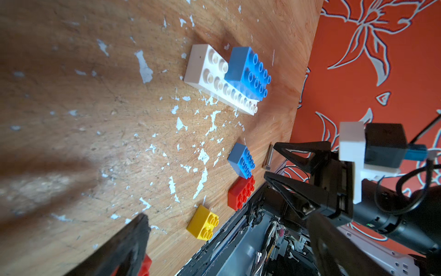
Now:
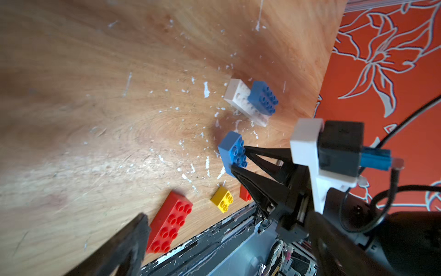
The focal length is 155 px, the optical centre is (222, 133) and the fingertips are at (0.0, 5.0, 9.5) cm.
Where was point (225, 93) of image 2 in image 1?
[185, 72]
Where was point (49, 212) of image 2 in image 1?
out of view
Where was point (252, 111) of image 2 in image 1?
[234, 96]
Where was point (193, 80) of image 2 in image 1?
[106, 49]
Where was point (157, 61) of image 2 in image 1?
out of view
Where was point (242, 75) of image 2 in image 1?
[213, 39]
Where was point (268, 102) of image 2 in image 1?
[258, 80]
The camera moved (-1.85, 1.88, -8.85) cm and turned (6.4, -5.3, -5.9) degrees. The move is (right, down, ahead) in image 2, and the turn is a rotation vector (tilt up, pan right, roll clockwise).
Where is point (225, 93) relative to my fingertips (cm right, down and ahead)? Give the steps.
Match in image 1: (185, 72)
Lens distortion: small
Corrected for the turn = (185, 72) rotated by (-6.4, 5.3, 5.9) degrees = (206, 89)
Shift in x = 206 - 225 = -19 px
Pixels from centre = 206 - 222 = -16 px
Depth = (focal length * move right - pixels from centre * move ahead) / shift = (155 * (-1.85) - (-16) * (-8.85)) / (-19) = (-286.75 - 141.6) / (-19) = -428.35 / (-19) = 22.5 cm
Right of the camera ≈ 0.3 cm
Down from the camera ≈ -5.4 cm
Offset = (right, down, depth) - fingertips = (0.3, -5.4, 22.5) - (0.0, 5.0, 9.5) = (0.3, -10.4, 13.0) cm
Would the fingertips close on that exact spot? no
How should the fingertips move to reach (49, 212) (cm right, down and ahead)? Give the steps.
Match in image 1: out of view, so can't triangulate
Depth ≈ 12.1 cm
Right of the camera ≈ -13.6 cm
Down from the camera ≈ 5.8 cm
Offset = (right, down, depth) - fingertips = (-13.6, 5.8, 12.1) - (0.0, 5.0, 9.5) = (-13.6, 0.8, 2.6) cm
Would the fingertips close on that exact spot? no
